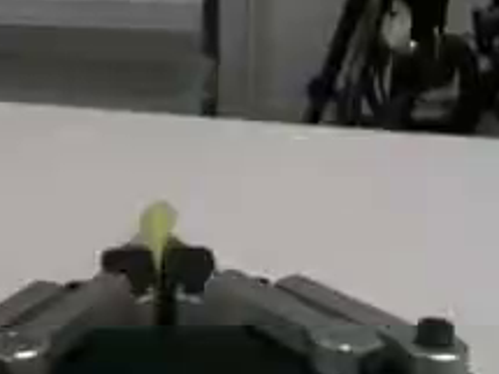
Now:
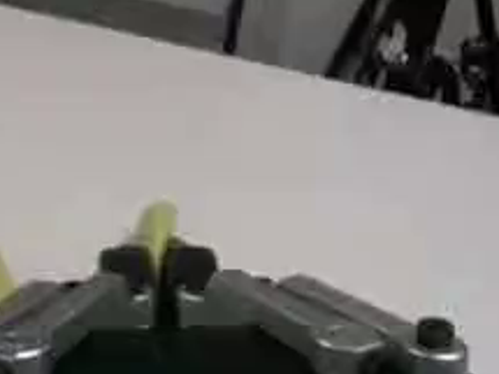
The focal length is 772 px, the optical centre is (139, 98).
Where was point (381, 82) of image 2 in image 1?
[388, 75]
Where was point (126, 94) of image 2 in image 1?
[72, 207]
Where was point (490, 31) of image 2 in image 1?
out of view
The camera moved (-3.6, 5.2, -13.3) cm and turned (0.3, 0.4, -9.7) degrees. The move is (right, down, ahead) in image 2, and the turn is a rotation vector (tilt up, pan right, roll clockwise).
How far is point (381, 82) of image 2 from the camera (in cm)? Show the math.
Match in image 1: (388, 75)
Lens distortion: small
Corrected for the turn = (388, 75) rotated by (-0.3, -0.4, 9.7) degrees = (382, 121)
Disparity in y = 121 - 82 = 39 px
Pixels from centre = 121 - 98 = 23 px
Depth = (focal length · move down - pixels from centre · move ahead) / disparity = (772 · 5.2 - 23 · (-13.3)) / 39 = (4014.4 - (-305.9)) / 39 = 4320.3 / 39 = 110.8 cm
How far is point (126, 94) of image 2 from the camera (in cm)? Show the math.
Match in image 1: (72, 207)
Lens distortion: small
Corrected for the turn = (72, 207) rotated by (-0.3, -0.4, 9.7) degrees = (49, 198)
Disparity in y = 198 - 94 = 104 px
Pixels from centre = 198 - 98 = 100 px
Depth = (focal length · move down - pixels from centre · move ahead) / disparity = (772 · 5.2 - 100 · (-13.3)) / 104 = (4014.4 - (-1330)) / 104 = 5344.4 / 104 = 51.4 cm
